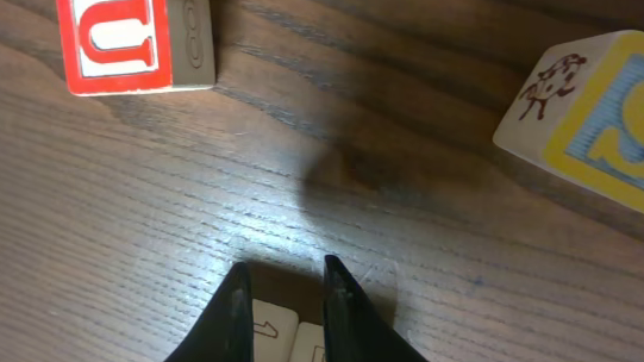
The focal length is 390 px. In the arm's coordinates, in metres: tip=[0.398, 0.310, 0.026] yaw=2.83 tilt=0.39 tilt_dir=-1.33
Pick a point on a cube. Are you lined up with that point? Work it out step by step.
Cube: at (132, 10)
Spot straight below the gripper: (297, 249)
Gap right in the image: about -0.036 m
Gap up in the image: about 0.069 m
Image right, in the arm's axes = (cos(yaw), sin(yaw)) = (cos(2.83), sin(2.83)) = (-0.952, 0.307)
Image up, in the arm's axes = (-sin(yaw), cos(yaw)) = (-0.307, -0.952)
Move = gap right * image right + gap up * image up = -0.036 * (-0.952, 0.307) + 0.069 * (-0.307, -0.952) = (0.013, -0.077) m
New position = tip + move = (0.398, 0.310) + (0.013, -0.077) = (0.411, 0.233) m
Length of the move = sqrt(0.013^2 + (-0.077)^2) = 0.078 m
Lined up (within 0.02 m)? 0.078 >= 0.02, so no
